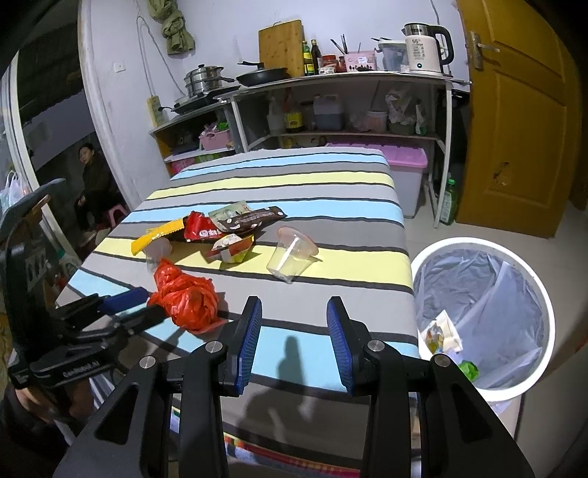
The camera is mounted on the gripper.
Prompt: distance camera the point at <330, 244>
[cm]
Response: 25.0

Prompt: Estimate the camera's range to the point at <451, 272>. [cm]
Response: 29.6

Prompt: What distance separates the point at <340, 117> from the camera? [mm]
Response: 1083

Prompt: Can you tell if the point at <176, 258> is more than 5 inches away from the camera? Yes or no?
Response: yes

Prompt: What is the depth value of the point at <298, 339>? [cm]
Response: 17.0

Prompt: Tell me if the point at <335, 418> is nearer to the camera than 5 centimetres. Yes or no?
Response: no

